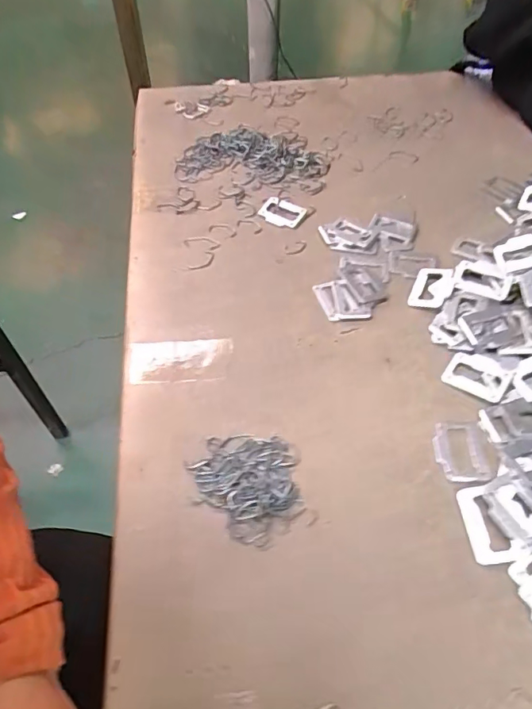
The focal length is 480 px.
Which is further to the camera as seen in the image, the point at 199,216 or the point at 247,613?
the point at 199,216

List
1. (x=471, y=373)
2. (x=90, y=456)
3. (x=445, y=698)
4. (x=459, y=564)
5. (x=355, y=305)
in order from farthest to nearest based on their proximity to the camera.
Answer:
(x=90, y=456) > (x=355, y=305) > (x=471, y=373) > (x=459, y=564) > (x=445, y=698)

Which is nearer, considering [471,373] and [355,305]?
[471,373]

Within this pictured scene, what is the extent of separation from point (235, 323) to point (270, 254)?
101 millimetres

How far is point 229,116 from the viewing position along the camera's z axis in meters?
0.714

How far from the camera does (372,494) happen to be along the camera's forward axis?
356 mm

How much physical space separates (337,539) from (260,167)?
47.0 centimetres

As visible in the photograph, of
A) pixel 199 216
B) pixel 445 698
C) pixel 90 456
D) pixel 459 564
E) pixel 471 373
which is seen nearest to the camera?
pixel 445 698

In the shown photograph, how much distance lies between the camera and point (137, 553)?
0.331 metres

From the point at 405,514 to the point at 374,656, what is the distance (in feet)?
0.309

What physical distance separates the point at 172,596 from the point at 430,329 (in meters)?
0.317

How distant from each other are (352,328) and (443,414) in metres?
0.115

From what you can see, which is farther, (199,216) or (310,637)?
(199,216)

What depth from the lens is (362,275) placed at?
0.500 m

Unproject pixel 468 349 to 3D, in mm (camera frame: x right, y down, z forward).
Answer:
(184, -5, 437)

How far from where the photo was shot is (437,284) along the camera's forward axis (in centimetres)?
48.5

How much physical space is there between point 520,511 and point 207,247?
38.3cm

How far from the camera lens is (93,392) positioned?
4.624 ft

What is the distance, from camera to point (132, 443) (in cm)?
37.6

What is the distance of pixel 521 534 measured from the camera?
0.331 meters

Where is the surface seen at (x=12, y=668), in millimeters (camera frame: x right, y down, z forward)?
(-135, 167, 255)

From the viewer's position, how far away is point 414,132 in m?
0.710

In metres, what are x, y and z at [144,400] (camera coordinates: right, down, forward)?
(-0.102, 0.039, 0.402)
